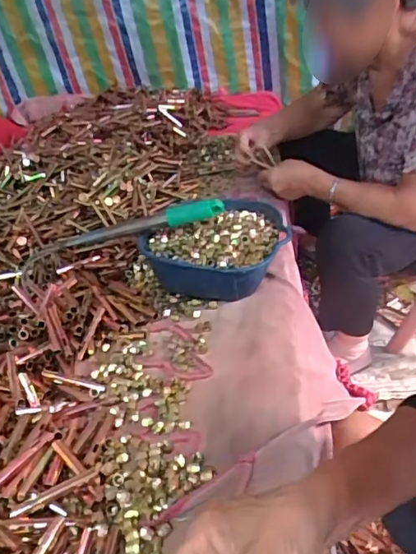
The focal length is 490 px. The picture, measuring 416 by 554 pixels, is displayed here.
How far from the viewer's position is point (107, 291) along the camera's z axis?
0.775 metres

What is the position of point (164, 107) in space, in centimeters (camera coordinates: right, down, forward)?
(-12.9, -50.3, 147.3)

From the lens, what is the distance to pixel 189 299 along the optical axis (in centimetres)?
75.7

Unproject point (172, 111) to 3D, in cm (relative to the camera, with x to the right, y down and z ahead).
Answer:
(-10.8, -49.7, 149.2)

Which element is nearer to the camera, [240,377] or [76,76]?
[240,377]

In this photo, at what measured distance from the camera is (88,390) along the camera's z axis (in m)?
0.620

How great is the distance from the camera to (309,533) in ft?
1.018

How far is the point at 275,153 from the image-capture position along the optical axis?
1.254m

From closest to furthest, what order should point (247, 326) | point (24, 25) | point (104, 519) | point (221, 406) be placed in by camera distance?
1. point (104, 519)
2. point (221, 406)
3. point (247, 326)
4. point (24, 25)

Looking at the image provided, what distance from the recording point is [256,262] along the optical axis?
70.6 cm

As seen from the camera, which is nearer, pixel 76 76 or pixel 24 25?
pixel 24 25

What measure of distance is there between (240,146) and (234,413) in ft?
2.344

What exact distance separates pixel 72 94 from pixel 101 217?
1011mm

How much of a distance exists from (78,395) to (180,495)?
0.206 meters

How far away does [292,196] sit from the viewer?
1.035 m

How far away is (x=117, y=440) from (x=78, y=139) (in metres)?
1.001

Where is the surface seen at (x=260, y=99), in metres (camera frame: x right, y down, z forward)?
(0.179, -0.607, 1.698)

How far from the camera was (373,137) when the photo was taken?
107.1 cm

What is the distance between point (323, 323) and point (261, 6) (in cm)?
121.0

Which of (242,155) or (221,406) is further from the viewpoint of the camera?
(242,155)

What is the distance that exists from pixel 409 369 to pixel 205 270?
747 millimetres

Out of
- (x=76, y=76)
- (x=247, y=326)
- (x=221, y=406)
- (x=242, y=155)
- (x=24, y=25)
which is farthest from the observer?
(x=76, y=76)

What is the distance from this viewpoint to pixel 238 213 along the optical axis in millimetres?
803
